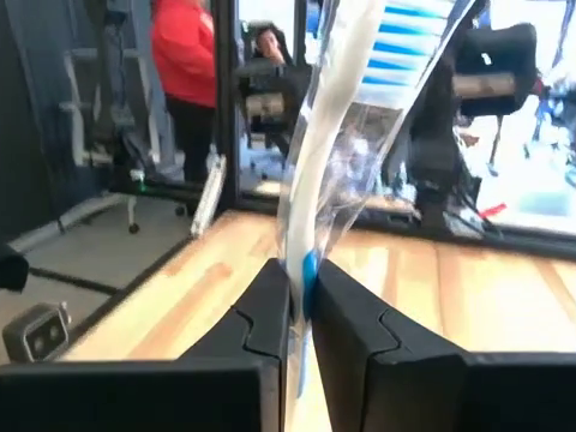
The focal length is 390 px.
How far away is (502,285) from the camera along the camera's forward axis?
0.538 metres

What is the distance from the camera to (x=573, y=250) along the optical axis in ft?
1.973

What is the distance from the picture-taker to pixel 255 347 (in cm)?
6.1

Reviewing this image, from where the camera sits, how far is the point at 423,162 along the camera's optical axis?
625mm

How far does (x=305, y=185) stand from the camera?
0.102 m

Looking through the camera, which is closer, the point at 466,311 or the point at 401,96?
the point at 401,96

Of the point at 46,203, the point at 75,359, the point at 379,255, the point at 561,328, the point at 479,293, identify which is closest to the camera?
the point at 75,359

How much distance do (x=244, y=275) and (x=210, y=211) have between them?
7.23 inches

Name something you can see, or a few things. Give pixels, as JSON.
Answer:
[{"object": "wrapped toothbrush", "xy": [333, 156]}]

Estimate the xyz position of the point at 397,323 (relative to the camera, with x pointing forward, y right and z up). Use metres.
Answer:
(0.070, 0.019, -0.019)

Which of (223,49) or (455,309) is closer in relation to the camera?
(455,309)

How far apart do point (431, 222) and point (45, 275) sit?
203.6 cm

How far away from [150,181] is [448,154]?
0.573 metres

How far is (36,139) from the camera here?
7.470 feet

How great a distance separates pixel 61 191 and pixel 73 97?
613 mm

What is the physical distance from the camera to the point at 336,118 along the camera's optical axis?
0.329ft

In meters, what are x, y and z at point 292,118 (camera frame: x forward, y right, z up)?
(0.304, 0.003, 0.076)

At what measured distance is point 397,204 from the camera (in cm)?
69.9
